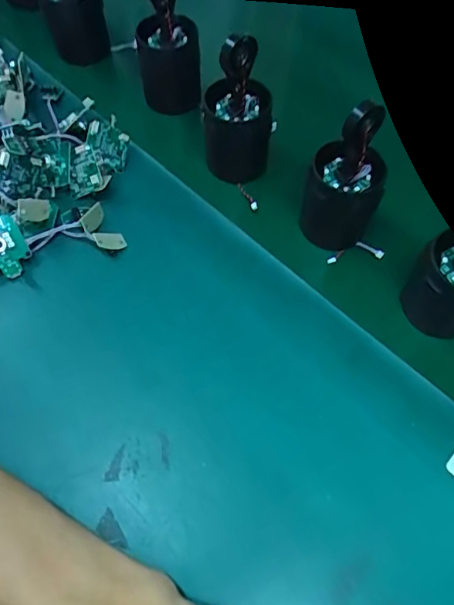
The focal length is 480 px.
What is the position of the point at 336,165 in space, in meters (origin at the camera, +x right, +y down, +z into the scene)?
(0.083, -0.104, 0.368)

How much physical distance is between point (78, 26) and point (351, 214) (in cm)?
35.3

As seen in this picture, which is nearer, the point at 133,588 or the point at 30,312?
the point at 133,588

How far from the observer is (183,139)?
489mm

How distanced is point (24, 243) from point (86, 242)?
0.149 feet

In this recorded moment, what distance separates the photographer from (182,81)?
46.0 cm

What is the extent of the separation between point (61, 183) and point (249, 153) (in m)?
0.158

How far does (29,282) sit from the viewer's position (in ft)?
1.207

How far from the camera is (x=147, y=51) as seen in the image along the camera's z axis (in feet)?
1.418

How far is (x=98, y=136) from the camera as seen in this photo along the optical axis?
407 mm

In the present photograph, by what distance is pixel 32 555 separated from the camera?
0.238 meters

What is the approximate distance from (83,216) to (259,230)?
17.7cm

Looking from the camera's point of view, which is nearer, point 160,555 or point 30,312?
point 160,555

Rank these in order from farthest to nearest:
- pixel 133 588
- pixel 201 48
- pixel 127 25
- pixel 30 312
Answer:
pixel 127 25 > pixel 201 48 > pixel 30 312 > pixel 133 588

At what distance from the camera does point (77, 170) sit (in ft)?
1.299

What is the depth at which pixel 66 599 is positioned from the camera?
0.232 meters

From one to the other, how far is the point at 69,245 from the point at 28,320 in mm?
65

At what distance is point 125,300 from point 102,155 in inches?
4.87

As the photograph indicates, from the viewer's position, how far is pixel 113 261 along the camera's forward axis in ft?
1.251

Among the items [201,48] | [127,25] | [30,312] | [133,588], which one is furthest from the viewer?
[127,25]

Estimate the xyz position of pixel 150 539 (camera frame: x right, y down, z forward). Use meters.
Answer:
(-0.046, 0.142, 0.290)

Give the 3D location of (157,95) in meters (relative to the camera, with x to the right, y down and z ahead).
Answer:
(-0.066, -0.197, 0.460)

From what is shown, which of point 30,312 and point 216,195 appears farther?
point 216,195
